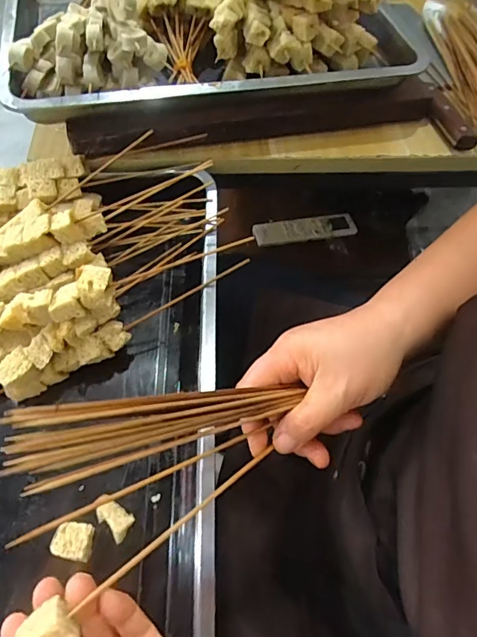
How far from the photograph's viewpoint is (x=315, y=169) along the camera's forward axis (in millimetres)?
552

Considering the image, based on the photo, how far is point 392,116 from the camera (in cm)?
55.5

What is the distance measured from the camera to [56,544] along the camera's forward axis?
37.9 cm

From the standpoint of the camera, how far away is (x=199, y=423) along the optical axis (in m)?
0.300

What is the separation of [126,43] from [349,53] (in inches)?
10.82

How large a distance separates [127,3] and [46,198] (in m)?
0.217

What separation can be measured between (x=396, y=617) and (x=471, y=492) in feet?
0.488

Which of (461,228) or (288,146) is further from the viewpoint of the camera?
(288,146)

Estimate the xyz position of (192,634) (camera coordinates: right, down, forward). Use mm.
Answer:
(-35, 224, 354)

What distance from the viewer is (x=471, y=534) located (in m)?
0.253

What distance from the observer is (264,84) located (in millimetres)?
466

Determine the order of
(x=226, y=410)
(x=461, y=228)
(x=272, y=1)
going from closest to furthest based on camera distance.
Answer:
1. (x=226, y=410)
2. (x=461, y=228)
3. (x=272, y=1)

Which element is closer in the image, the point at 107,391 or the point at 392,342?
the point at 392,342

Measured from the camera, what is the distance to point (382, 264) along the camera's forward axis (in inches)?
32.48

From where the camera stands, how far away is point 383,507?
38.6 centimetres

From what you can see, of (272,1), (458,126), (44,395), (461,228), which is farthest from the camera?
(458,126)

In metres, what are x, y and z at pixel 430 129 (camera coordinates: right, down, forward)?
(0.243, -0.242, 0.565)

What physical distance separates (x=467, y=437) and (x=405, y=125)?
0.443 metres

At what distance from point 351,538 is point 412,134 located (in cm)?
46.2

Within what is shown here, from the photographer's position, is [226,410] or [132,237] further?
[132,237]

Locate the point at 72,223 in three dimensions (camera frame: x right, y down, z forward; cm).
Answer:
(-16.1, -9.2, 41.7)

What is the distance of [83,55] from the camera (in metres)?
0.477

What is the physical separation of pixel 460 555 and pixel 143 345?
0.314m
